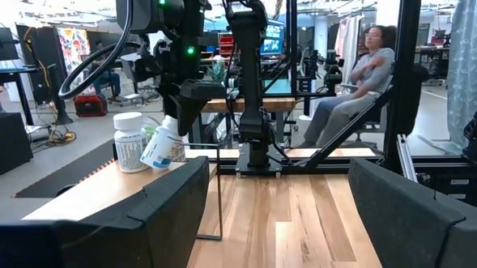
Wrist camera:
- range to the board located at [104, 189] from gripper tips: 38.1 cm
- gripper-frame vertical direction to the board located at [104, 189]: down
